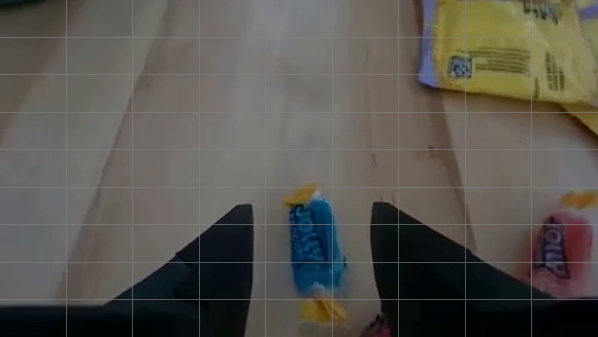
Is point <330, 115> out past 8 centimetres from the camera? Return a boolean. True
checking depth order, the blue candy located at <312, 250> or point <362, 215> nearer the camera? blue candy located at <312, 250>
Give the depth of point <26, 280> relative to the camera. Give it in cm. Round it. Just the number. 13
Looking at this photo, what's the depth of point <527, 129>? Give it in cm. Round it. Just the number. 18
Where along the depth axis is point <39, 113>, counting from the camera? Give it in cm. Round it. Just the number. 16
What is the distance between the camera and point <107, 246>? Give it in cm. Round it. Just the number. 13
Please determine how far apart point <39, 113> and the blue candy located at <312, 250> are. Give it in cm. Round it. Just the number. 13
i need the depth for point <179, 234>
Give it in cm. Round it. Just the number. 14
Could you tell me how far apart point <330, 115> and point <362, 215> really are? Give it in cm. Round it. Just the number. 5
